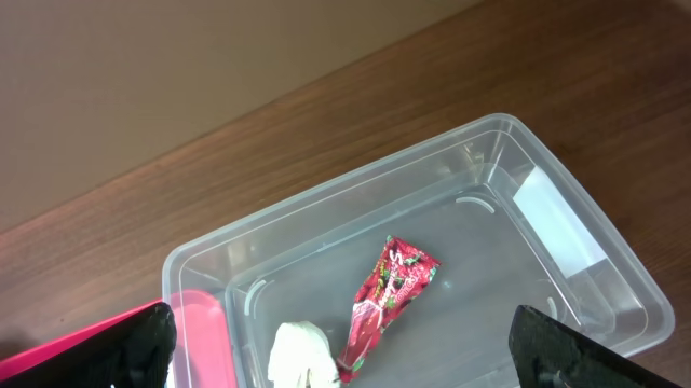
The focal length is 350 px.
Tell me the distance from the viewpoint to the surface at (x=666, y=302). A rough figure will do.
Its depth is about 21 centimeters.
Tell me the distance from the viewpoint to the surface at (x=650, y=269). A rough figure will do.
Its depth is about 30 centimeters.
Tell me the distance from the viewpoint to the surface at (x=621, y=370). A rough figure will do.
Its depth is about 6 centimeters.
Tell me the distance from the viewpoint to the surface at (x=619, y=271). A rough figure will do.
Its depth is about 23 centimeters.
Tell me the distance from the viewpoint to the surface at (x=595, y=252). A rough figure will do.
Its depth is about 25 centimeters.
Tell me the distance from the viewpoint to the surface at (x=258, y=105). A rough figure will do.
Its depth is about 48 centimeters.
